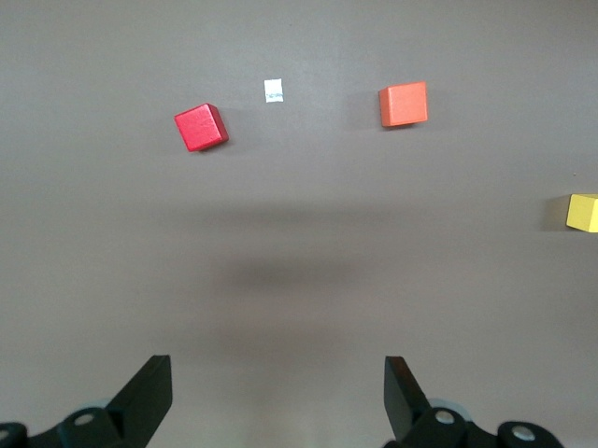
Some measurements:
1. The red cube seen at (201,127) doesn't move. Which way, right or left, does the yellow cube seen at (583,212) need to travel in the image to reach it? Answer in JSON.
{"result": "left"}
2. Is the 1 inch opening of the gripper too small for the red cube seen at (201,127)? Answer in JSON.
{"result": true}
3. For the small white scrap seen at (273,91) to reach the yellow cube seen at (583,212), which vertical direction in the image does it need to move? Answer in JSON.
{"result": "down"}
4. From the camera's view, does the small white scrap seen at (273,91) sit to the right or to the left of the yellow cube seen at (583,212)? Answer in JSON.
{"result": "left"}
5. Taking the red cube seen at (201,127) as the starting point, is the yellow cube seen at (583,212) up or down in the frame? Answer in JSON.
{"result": "down"}
